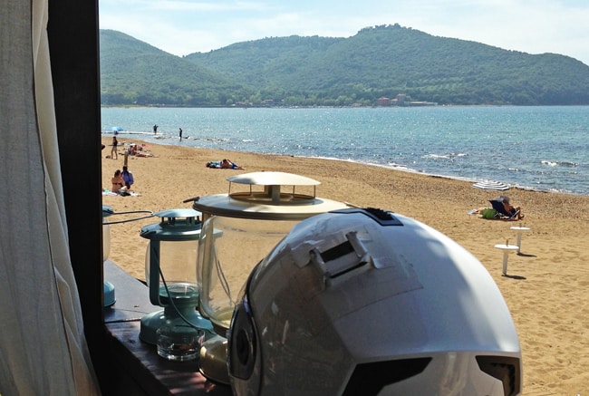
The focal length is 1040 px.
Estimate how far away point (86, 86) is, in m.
1.91
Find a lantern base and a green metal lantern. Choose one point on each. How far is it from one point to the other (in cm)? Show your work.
Lantern base: at (170, 321), depth ≈ 188.4 cm
Green metal lantern: at (172, 272), depth ≈ 189.3 cm
Difference in the image plane ≈ 8.8 cm
Depth difference = 189.3 - 188.4 = 0.9 cm
Straight-line distance = √(difference in the image plane² + depth difference²) = √(8.8² + 0.9²) = 8.8 cm
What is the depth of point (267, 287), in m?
1.74
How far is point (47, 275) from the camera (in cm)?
184.8
